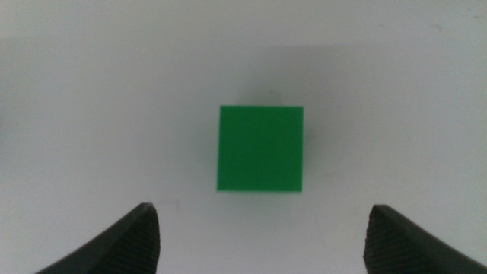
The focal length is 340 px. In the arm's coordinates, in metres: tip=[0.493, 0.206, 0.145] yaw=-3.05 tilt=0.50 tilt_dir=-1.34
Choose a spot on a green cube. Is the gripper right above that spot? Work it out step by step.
Green cube: pixel (261, 129)
Going straight down, the gripper lands at: (267, 205)
Error right in the image ~ -0.003 m
Error up in the image ~ 0.047 m
Image right, in the arm's axes = (cos(yaw), sin(yaw)) = (cos(-3.05), sin(-3.05)) = (-0.996, -0.091)
Image up, in the arm's axes = (-sin(yaw), cos(yaw)) = (0.091, -0.996)
Move = error right * image right + error up * image up = -0.003 * (-0.996, -0.091) + 0.047 * (0.091, -0.996) = (0.007, -0.047) m
New position = tip + move = (0.493, 0.206) + (0.007, -0.047) = (0.500, 0.159) m
Length of the move = sqrt(0.007**2 + (-0.047)**2) = 0.048 m
Lined up (within 0.02 m)? 0.048 >= 0.02, so no
